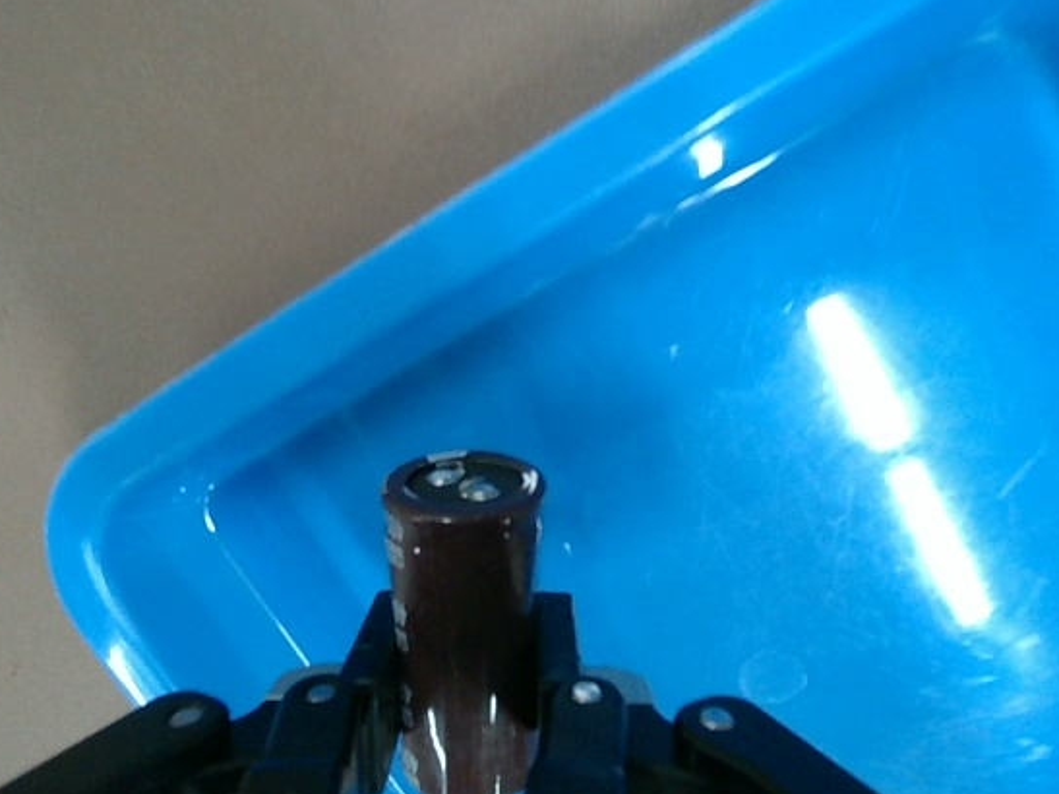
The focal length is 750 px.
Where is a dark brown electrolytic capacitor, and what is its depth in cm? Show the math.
Location: (459, 624)
Edge pixels: (395, 629), (535, 629)
Size in the image = 535 - 395 = 140 px
Actual size ≈ 2.4 cm
Distance = focal length × actual size / size in the image = 750 × 2.4 / 140 = 12.9 cm
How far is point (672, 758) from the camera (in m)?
0.11
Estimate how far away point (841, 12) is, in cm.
11.7
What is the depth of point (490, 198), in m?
0.13
